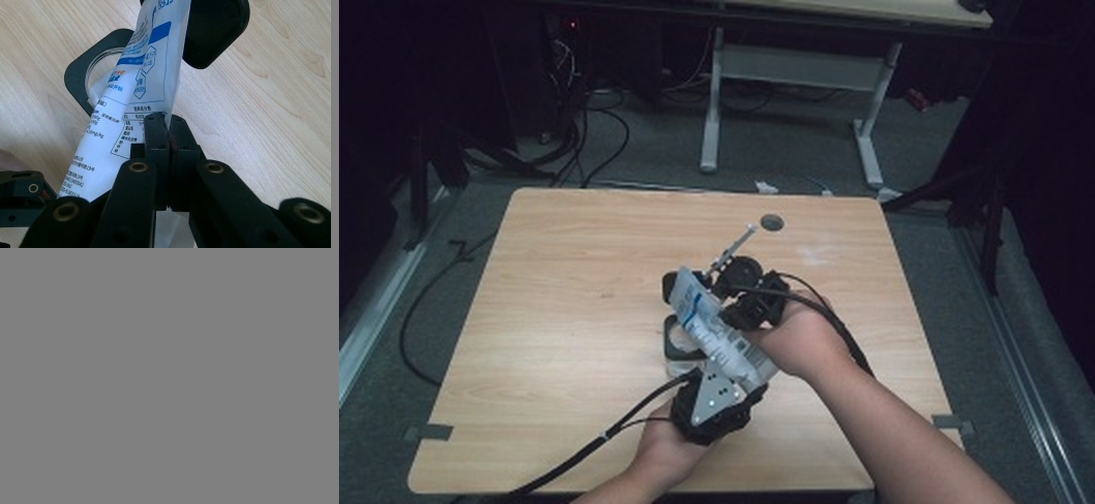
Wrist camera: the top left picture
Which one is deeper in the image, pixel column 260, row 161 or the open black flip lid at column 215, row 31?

pixel column 260, row 161

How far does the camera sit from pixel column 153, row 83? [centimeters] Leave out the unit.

11.6

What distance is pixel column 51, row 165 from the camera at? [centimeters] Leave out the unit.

23.5

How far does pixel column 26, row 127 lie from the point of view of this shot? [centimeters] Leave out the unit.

23.4

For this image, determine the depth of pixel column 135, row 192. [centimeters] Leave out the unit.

6.1

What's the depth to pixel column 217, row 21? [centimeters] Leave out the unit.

13.7

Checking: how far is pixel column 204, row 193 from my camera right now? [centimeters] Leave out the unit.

6.8

